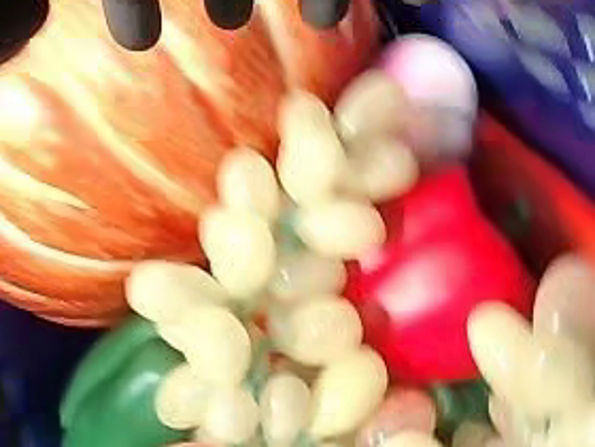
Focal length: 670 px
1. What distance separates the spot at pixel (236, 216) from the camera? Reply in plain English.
The camera is separated from the spot at pixel (236, 216) by 25.9 cm.
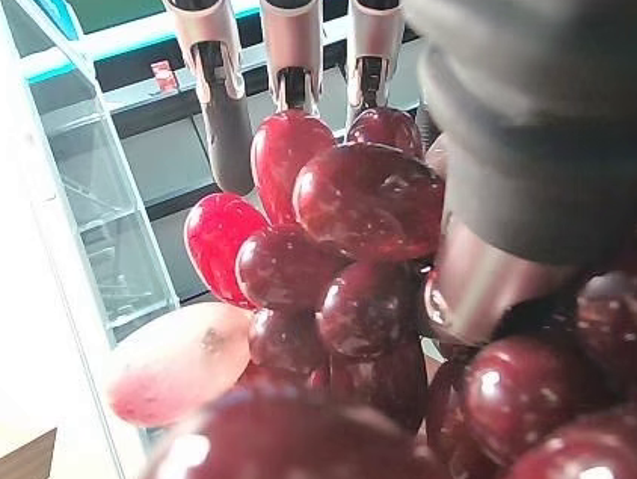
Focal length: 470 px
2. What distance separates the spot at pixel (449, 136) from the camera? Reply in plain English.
The camera is separated from the spot at pixel (449, 136) by 7.1 cm.
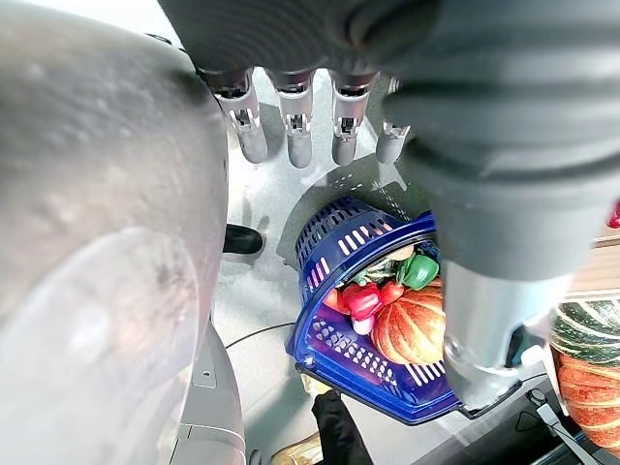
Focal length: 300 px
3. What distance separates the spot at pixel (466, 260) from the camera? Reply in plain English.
The camera is separated from the spot at pixel (466, 260) by 9.6 cm.
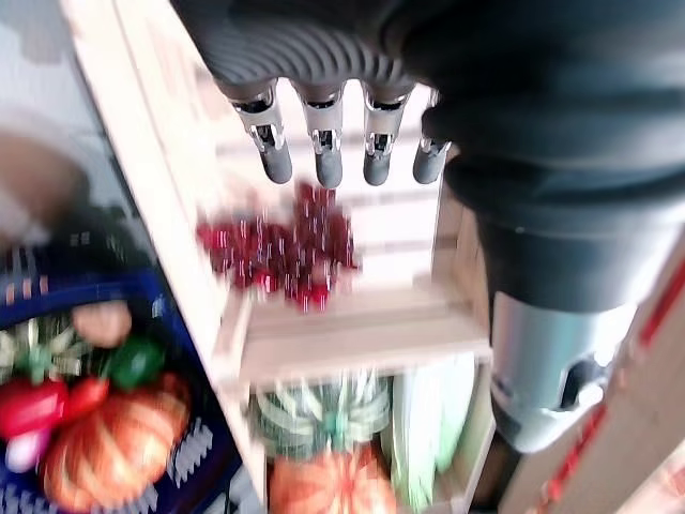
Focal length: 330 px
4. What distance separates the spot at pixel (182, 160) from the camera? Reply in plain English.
The camera is separated from the spot at pixel (182, 160) by 31.2 cm.
